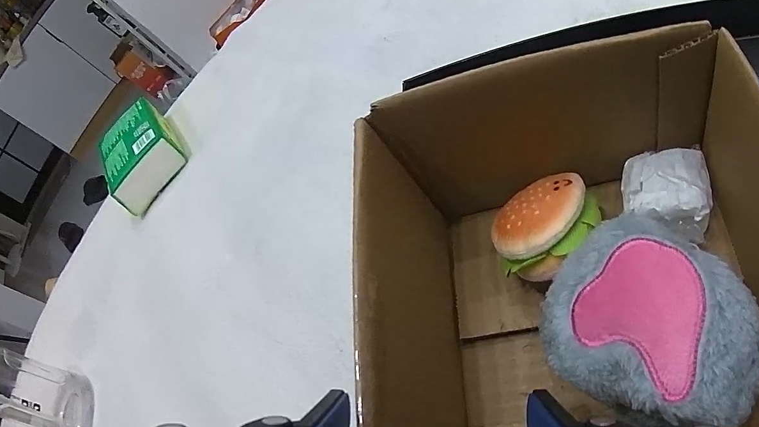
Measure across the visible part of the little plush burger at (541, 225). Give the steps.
Actual size: about 4.9 cm
Endpoints: (504, 269), (581, 178)
Size in pixels = sqrt((581 - 504)^2 + (269 - 178)^2) = 119 px
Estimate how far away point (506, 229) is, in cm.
18.8
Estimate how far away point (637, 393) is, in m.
0.120
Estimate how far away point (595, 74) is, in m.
0.152
